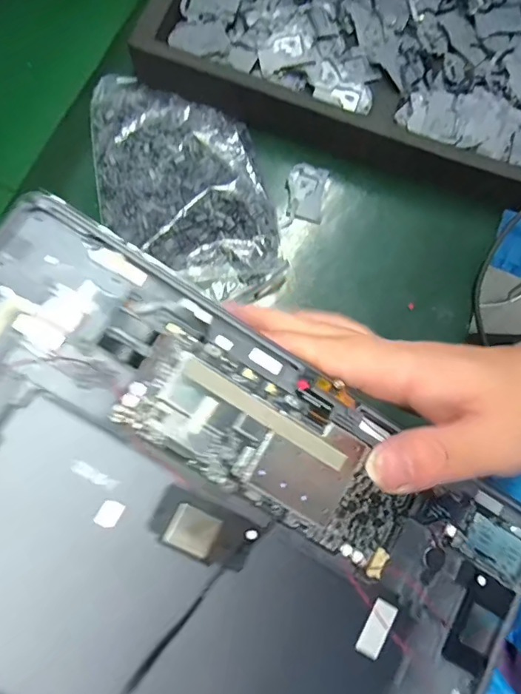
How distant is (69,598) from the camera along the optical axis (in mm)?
177

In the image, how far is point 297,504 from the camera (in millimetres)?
192

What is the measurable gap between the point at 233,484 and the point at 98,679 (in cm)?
8.2

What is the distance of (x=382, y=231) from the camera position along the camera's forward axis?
418 mm

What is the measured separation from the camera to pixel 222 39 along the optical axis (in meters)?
0.42

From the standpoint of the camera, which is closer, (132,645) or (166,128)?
(132,645)

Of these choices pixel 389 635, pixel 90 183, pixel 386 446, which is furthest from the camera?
pixel 90 183

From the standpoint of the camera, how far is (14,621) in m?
0.17

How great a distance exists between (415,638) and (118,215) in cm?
35.1

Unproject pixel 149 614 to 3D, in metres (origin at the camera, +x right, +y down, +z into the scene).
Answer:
(-0.041, 0.100, 0.182)

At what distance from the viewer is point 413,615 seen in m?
0.20

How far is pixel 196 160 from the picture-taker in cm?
40.8

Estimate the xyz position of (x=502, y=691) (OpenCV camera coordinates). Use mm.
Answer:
(105, 149, 211)

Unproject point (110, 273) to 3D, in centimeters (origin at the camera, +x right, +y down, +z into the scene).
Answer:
(-5.8, -2.8, 18.8)

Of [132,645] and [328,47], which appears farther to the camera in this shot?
[328,47]

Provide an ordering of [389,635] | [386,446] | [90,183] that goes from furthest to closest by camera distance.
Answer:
[90,183], [389,635], [386,446]

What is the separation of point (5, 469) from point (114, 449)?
0.04 m

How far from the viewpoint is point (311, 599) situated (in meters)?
0.19

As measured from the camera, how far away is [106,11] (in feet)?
1.56

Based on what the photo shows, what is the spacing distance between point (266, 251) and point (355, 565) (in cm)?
26.8

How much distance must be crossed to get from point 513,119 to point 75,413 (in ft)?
1.38

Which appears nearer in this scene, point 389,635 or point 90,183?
point 389,635

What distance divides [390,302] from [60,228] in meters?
0.29
